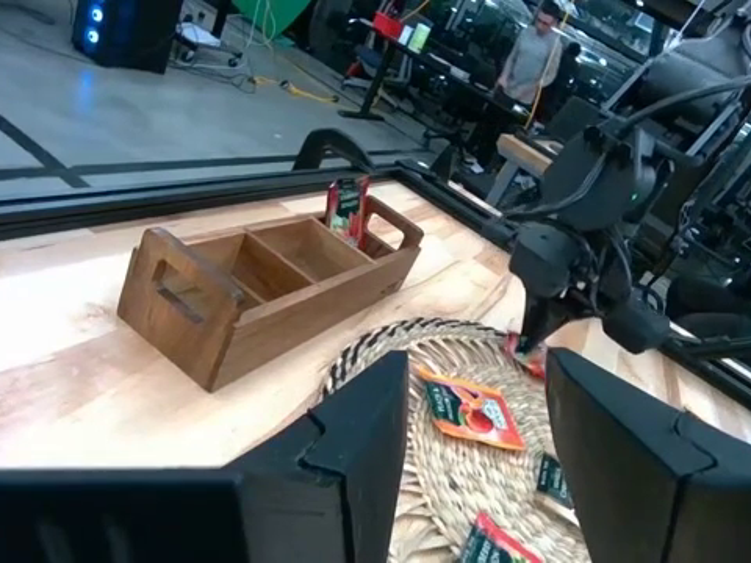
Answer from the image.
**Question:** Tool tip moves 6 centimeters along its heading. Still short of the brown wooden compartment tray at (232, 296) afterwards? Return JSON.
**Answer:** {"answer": true}

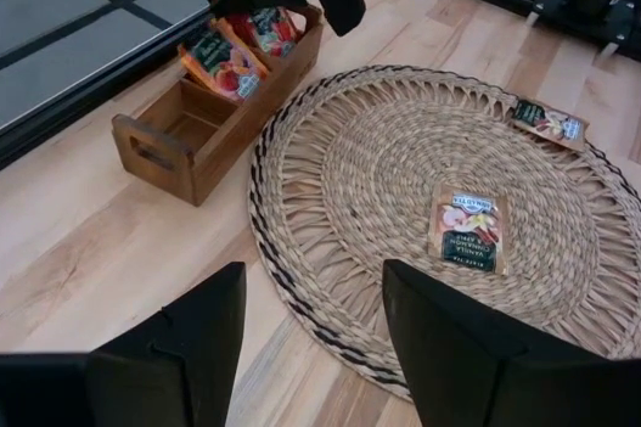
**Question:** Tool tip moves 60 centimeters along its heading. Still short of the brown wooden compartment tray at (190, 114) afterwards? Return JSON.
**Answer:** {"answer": false}

